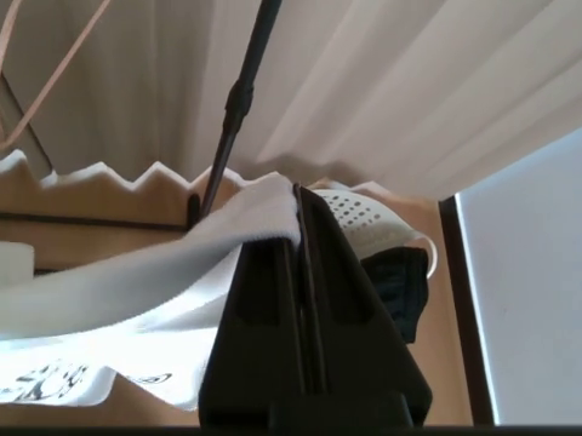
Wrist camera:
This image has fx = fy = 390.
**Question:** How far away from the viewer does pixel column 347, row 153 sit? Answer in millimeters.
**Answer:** Close to 1231 millimeters.

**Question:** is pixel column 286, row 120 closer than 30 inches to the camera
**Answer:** No.

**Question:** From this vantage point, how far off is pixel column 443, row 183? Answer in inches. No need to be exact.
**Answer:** 57 inches from the camera.

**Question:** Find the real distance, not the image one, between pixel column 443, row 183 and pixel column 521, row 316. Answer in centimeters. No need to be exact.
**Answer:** Straight line: 50 centimeters.

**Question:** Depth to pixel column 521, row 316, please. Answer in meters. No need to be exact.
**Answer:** Somewhere near 1.24 meters.

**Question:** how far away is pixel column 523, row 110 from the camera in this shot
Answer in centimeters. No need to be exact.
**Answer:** Its depth is about 102 centimeters.

